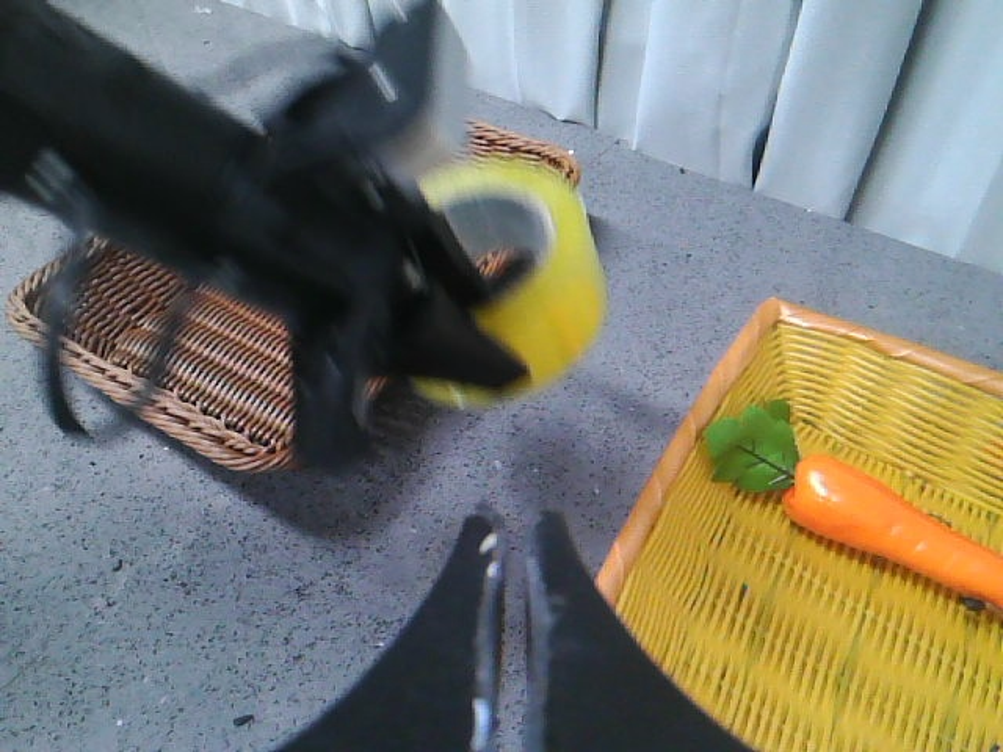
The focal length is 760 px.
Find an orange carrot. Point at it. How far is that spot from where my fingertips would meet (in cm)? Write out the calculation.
Where the fingertips would meet: at (512, 567), depth ≈ 11.7 cm
Orange carrot: at (834, 500), depth ≈ 39.2 cm
Ahead = object depth - fingertip depth = 39.2 - 11.7 = 27.5 cm
Right of the fingertips ≈ 16.5 cm
Down from the fingertips ≈ 4.0 cm
Distance = sqrt(ahead^2 + right^2 + down^2) = sqrt(27.5^2 + 16.5^2 + 4.0^2) = 32.3 cm
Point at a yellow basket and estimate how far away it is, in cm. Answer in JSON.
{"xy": [809, 643], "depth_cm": 37.7}
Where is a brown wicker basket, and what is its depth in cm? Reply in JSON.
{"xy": [221, 400], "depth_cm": 47.8}
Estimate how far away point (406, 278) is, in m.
0.27
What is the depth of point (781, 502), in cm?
43.0
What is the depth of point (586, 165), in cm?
67.8
